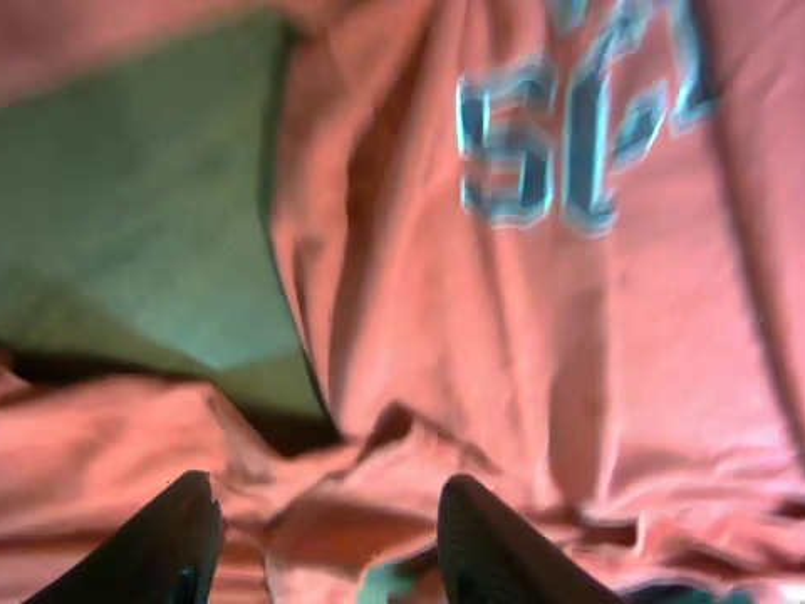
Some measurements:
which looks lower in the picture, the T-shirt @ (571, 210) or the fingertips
the fingertips

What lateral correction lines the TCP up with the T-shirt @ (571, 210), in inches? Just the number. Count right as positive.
+3

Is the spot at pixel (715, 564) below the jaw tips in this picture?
yes

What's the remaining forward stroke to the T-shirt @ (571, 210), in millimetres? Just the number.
108

